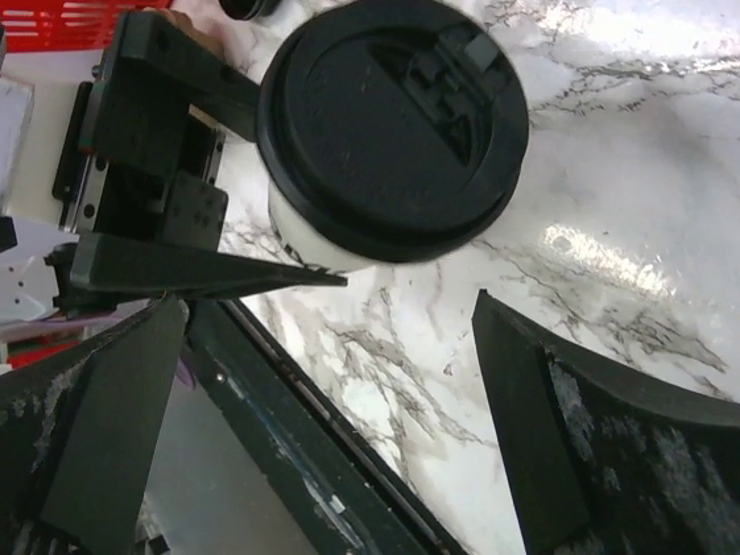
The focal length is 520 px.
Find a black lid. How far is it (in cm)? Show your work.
Location: (392, 116)
Opposite edges: (299, 29), (491, 221)
Size in pixels = √((491 - 299)² + (221 - 29)²) = 272 px
Physical size ≈ 8.3 cm
Distance = focal length · physical size / size in pixels = 520 · 8.3 / 272 = 15.9 cm
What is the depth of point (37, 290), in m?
0.549
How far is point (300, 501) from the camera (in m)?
0.499
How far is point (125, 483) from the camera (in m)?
0.111
